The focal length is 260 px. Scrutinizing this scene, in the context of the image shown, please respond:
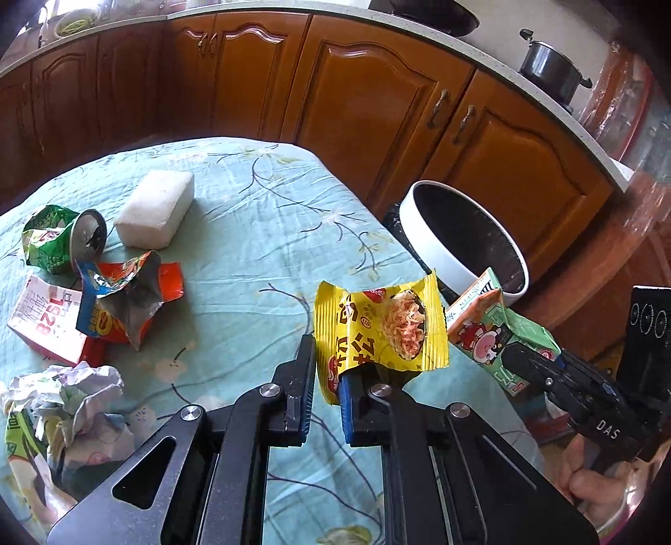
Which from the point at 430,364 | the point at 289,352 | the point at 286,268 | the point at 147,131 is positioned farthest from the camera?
the point at 147,131

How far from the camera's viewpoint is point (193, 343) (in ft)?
0.473

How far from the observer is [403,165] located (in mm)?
609

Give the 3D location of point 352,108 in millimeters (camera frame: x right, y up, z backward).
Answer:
(78, 441, -580)

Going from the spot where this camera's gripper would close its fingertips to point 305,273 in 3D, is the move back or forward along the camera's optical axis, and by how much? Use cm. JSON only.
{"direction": "forward", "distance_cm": 7.3}

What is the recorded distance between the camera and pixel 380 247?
24.2 centimetres

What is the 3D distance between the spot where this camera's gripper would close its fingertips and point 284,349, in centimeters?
4.1

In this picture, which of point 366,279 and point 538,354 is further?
point 366,279

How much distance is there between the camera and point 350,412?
7.4cm

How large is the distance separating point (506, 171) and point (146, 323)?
2.271ft

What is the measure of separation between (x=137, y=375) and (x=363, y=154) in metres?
0.695

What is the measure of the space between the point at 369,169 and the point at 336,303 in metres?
0.644

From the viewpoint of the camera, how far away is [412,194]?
27.3cm

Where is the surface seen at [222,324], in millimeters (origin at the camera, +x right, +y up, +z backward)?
(-66, -32, -159)

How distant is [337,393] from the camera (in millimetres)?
96

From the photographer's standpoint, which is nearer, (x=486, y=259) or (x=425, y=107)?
(x=486, y=259)

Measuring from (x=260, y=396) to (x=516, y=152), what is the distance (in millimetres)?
663

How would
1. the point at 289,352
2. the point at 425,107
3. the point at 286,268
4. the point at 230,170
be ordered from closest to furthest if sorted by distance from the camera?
the point at 289,352 < the point at 286,268 < the point at 230,170 < the point at 425,107

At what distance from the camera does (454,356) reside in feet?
0.614

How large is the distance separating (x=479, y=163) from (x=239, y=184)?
548mm

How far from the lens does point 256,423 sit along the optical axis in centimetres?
6.3

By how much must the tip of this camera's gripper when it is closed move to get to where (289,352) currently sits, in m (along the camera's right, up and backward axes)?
(-0.021, -0.015, -0.030)

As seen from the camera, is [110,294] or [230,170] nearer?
[110,294]

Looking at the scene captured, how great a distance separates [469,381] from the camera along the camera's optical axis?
0.575ft

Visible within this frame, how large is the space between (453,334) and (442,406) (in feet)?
0.200

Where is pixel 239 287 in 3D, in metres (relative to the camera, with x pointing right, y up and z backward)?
(-0.060, -0.009, -0.179)

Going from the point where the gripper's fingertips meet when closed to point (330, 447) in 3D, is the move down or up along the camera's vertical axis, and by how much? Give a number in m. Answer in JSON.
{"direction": "down", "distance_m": 0.066}
